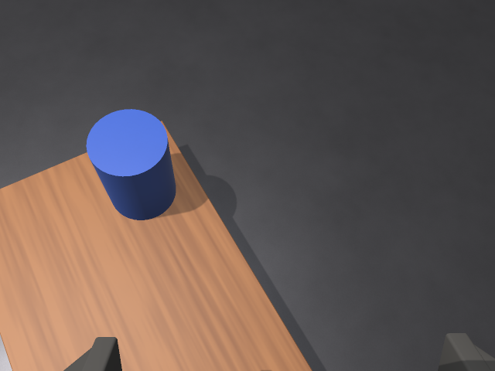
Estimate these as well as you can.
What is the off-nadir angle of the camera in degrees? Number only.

27

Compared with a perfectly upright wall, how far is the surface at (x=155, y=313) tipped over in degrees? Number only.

90

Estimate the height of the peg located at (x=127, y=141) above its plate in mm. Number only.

60

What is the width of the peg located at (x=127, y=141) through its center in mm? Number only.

43

